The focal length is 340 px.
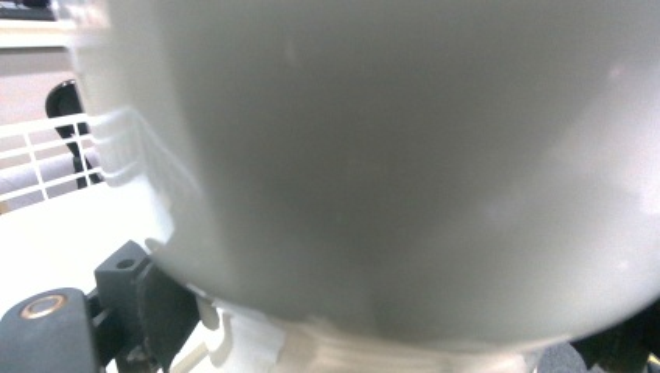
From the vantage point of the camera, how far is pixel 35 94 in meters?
1.276

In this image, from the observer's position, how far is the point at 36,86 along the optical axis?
4.189 feet

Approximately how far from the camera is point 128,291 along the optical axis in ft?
0.229

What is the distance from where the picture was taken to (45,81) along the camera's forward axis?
1298 millimetres

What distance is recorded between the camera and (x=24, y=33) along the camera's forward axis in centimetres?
119.6

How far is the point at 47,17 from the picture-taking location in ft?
4.467

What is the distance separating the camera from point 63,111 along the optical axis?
0.774 metres

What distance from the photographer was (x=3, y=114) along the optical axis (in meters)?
1.207
